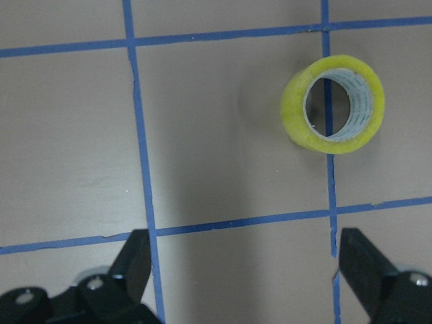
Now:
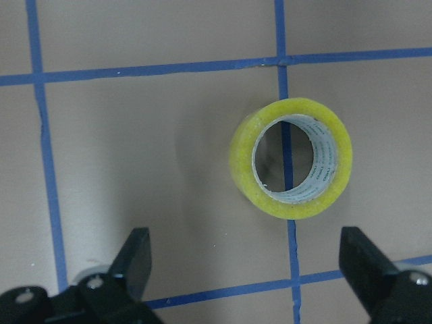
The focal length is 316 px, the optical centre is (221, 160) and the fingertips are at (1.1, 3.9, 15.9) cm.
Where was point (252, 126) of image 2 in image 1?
[304, 78]
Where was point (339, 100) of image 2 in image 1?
[372, 61]
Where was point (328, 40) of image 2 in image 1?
[364, 10]
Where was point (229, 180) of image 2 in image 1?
[280, 127]
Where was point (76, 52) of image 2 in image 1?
[160, 21]
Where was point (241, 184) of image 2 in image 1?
[293, 126]
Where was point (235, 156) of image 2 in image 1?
[290, 103]
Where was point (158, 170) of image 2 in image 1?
[224, 117]
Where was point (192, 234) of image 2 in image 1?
[249, 170]
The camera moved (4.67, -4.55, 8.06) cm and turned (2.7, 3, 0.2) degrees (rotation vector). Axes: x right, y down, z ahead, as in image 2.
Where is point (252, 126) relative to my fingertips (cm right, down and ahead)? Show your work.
Same point in image 1: (304, 78)
Lens distortion: small
With the camera's turn undone = (304, 78) rotated by (-2.7, -3, -0.2) degrees = (285, 94)
Parallax in x = 285 - 252 = 33 px
Pixels from centre = 285 - 221 = 64 px
Depth = (focal length * move right - pixels from centre * move ahead) / parallax = (316 * 4.67 - 64 * 8.06) / 33 = (1475.72 - 515.84) / 33 = 959.88 / 33 = 29.1 cm
Right of the camera = (x - centre x) * depth / focal length = (252 - 221) * 29.1 / 316 = 2.9 cm
Down from the camera = (y - centre y) * depth / focal length = (126 - 160) * 29.1 / 316 = -3.1 cm
Offset = (right, down, depth) - fingertips = (2.9, -3.1, 29.1) - (1.1, 3.9, 15.9) = (1.8, -7.0, 13.2) cm
Would closing now pinch that exact spot? no
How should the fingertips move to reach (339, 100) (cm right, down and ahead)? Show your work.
Same point in image 1: (372, 61)
Lens distortion: small, but there's too little parallax to triangulate reliably
Estimated depth ~ 34.6 cm
Right of the camera = (x - centre x) * depth / focal length = (339 - 221) * 34.6 / 316 = 12.9 cm
Down from the camera = (y - centre y) * depth / focal length = (100 - 160) * 34.6 / 316 = -6.6 cm
Offset = (right, down, depth) - fingertips = (12.9, -6.6, 34.6) - (1.1, 3.9, 15.9) = (11.8, -10.5, 18.7) cm
Would closing now pinch that exact spot? no
